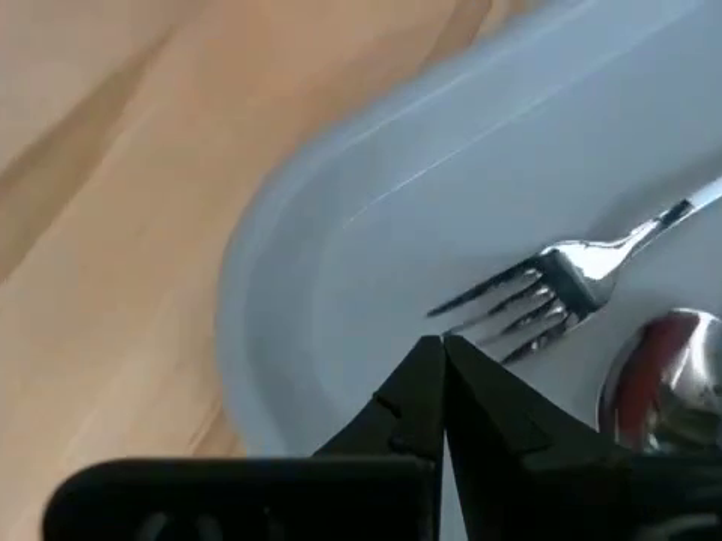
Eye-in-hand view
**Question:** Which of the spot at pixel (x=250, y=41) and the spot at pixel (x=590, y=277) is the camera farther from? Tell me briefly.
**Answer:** It would be the spot at pixel (x=250, y=41).

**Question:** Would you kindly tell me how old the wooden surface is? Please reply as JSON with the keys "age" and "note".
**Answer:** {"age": null, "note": "Sorry, the age of the wooden surface can't be told from the photo."}

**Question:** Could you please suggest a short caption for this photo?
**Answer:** Gripper above cutlery on a grey tray

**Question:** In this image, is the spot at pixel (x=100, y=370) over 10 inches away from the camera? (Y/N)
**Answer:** N.

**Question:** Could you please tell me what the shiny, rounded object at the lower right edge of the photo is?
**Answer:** A metal spoon

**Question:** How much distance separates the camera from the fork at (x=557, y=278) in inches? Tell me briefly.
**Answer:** Somewhere near 5.7 inches.

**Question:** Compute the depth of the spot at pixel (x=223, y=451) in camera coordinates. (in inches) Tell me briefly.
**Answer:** Looks like 5.6 inches.

